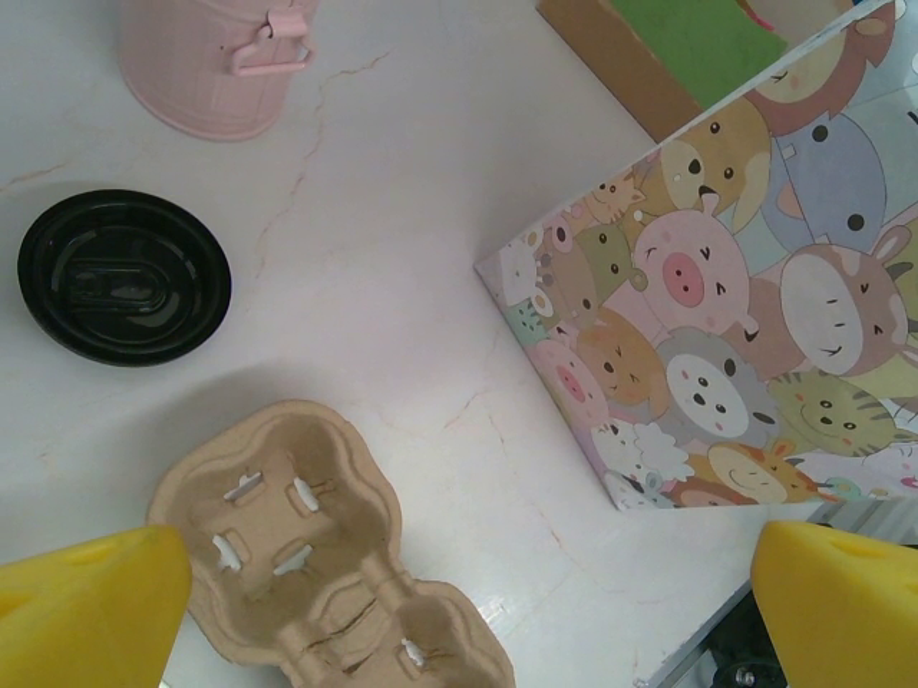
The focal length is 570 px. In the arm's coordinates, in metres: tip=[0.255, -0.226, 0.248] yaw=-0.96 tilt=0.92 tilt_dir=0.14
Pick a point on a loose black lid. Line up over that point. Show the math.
Loose black lid: pixel (125, 277)
Spot straight below the gripper: (237, 546)
Gap right in the picture: about -0.069 m
Gap up in the picture: about 0.128 m
Picture right, in the arm's axes = (cos(yaw), sin(yaw)) = (cos(-0.96), sin(-0.96)) = (0.574, -0.819)
Picture up, in the arm's axes = (-sin(yaw), cos(yaw)) = (0.819, 0.574)
Move = gap right * picture right + gap up * picture up = -0.069 * (0.574, -0.819) + 0.128 * (0.819, 0.574) = (0.065, 0.130) m
Target = tip + move = (0.255, -0.226) + (0.065, 0.130) = (0.320, -0.096) m
Length of the move = sqrt(0.065^2 + 0.130^2) = 0.145 m
Already lined up (within 0.02 m)? 0.145 >= 0.02, so no
